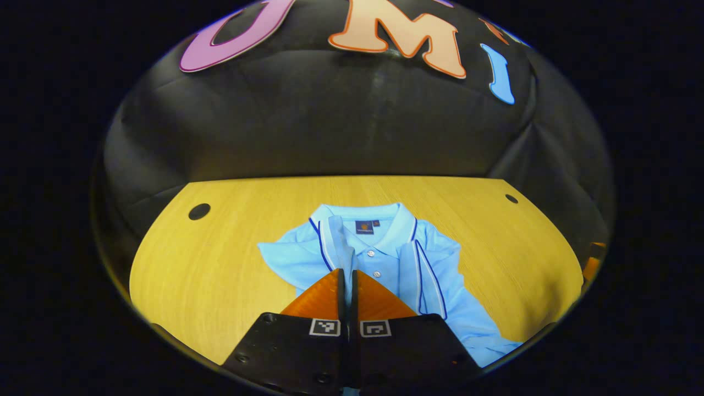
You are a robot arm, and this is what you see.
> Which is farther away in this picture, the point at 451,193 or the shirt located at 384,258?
the point at 451,193
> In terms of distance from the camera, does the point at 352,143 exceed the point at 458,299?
yes
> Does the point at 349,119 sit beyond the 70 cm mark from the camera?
no
